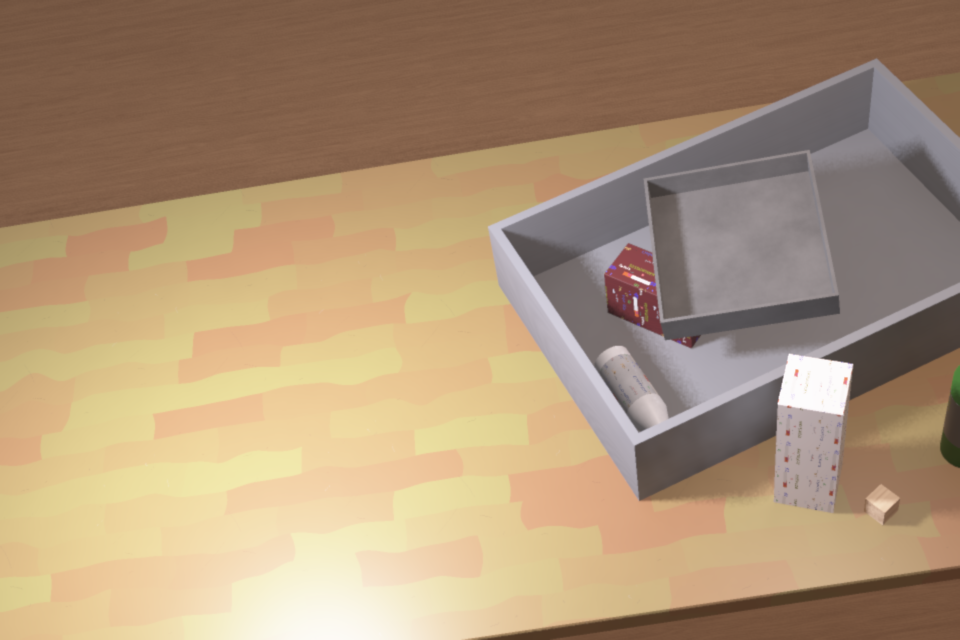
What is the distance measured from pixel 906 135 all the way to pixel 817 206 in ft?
0.890

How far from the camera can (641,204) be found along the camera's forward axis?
2028 mm

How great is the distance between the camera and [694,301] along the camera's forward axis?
1860 millimetres

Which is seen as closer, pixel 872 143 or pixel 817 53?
pixel 872 143

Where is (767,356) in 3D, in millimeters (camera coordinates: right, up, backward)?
(369, -47, -1897)

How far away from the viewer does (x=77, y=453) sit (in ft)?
6.388

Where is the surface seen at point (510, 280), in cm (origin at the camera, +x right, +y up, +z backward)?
(4.0, 5.2, -195.2)

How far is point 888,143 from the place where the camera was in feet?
6.861

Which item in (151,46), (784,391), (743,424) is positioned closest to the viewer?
(784,391)

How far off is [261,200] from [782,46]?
165.3cm

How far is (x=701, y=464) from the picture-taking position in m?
1.793

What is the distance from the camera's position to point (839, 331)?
1908mm

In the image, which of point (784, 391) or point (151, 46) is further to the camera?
point (151, 46)

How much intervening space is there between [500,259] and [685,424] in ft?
1.244

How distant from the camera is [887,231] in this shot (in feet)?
6.571

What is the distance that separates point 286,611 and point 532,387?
16.80 inches

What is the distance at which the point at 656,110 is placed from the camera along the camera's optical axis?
3.337 meters
